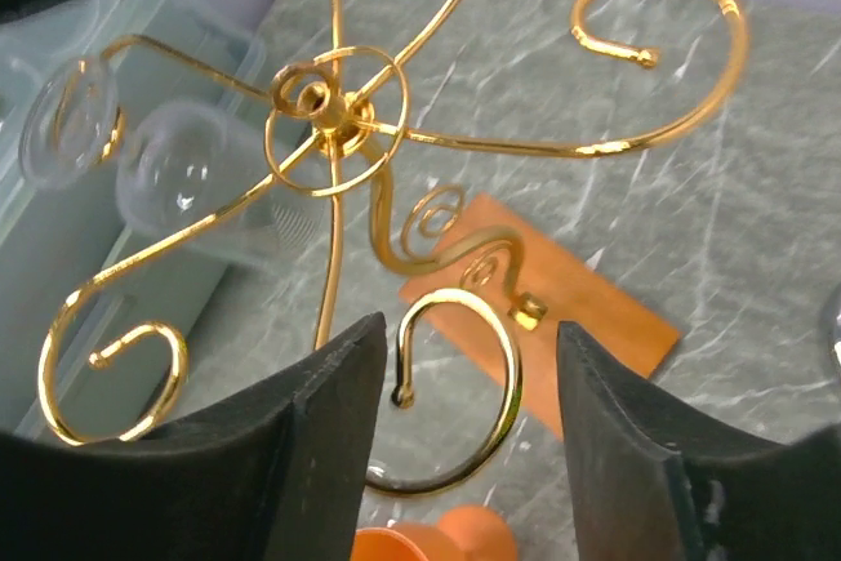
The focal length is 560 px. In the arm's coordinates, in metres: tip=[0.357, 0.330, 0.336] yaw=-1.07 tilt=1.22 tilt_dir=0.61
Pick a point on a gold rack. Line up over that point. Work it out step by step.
Gold rack: pixel (319, 110)
Where the gripper would land: (611, 411)
Error right in the picture ≈ -0.053 m
Error up in the picture ≈ 0.077 m
Picture right, in the arm's axes = (cos(yaw), sin(yaw)) = (cos(-1.07), sin(-1.07)) = (0.480, -0.877)
Picture up, in the arm's axes = (-sin(yaw), cos(yaw)) = (0.877, 0.480)
Move = error right × picture right + error up × picture up = -0.053 × (0.480, -0.877) + 0.077 × (0.877, 0.480) = (0.042, 0.083) m
Goal = tip + move = (0.357, 0.330) + (0.042, 0.083) = (0.399, 0.413) m
Length of the move = √(0.042² + 0.083²) = 0.093 m
Lined up to begin with (within 0.02 m)? 0.093 ≥ 0.02, so no
